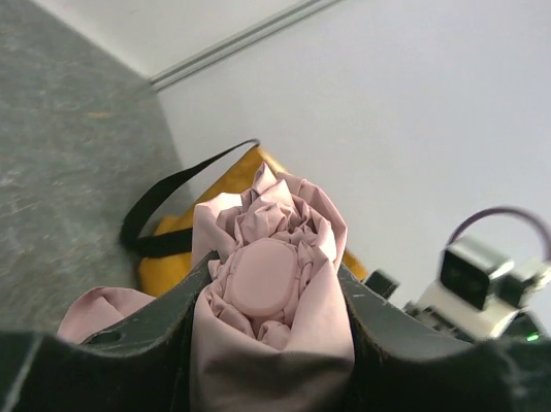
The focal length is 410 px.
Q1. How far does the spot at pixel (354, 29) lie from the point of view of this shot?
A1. 86.2 cm.

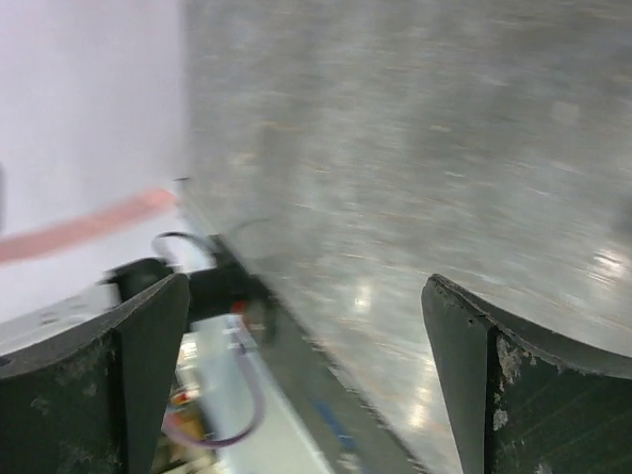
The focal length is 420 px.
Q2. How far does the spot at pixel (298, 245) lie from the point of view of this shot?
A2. 38.2 cm.

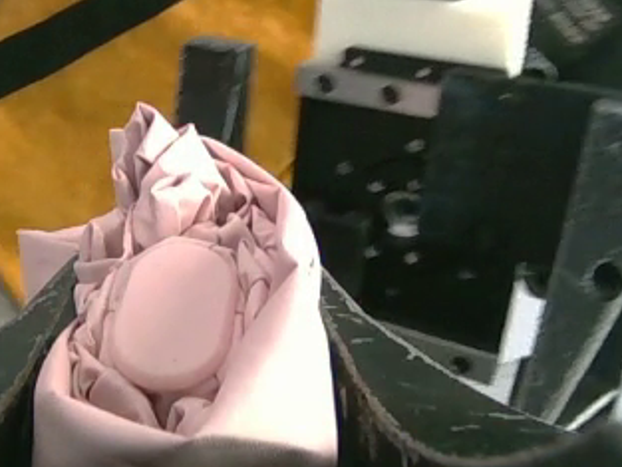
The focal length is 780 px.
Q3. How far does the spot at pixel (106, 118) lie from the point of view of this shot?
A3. 47.4 cm.

